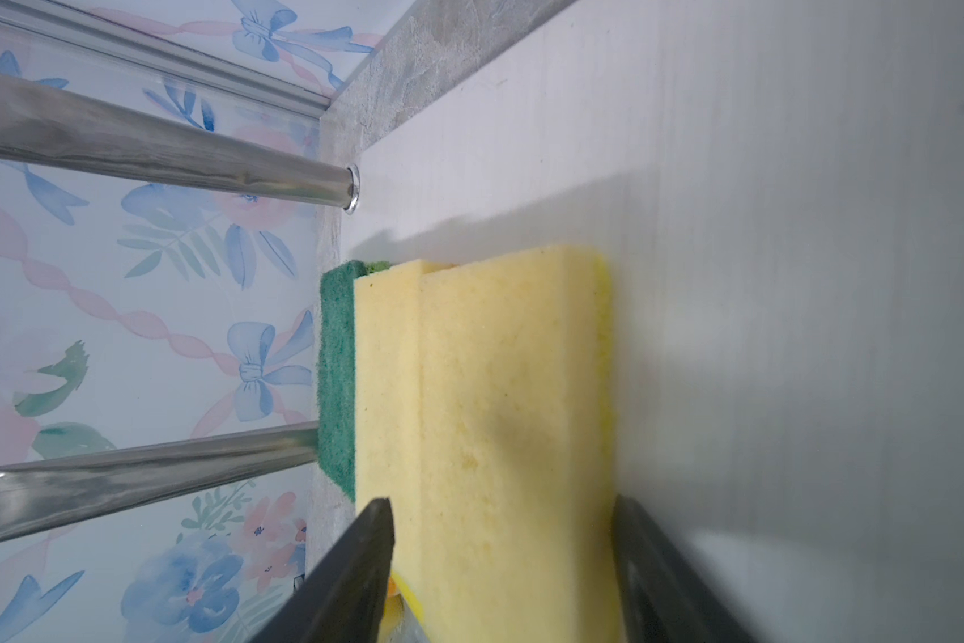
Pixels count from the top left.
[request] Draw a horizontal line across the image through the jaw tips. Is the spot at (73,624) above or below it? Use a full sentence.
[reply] In the image, the spot at (73,624) is below the jaw tips.
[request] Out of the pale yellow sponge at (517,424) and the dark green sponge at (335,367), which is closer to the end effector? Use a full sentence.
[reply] Considering the pale yellow sponge at (517,424) and the dark green sponge at (335,367), the one nearest the gripper tips turns out to be the pale yellow sponge.
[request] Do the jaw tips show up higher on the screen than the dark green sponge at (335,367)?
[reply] No.
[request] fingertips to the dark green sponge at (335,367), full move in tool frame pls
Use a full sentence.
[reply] The TCP reaches the dark green sponge at (335,367) after a tool-frame translation of 92 mm left, 40 mm down and 117 mm forward.
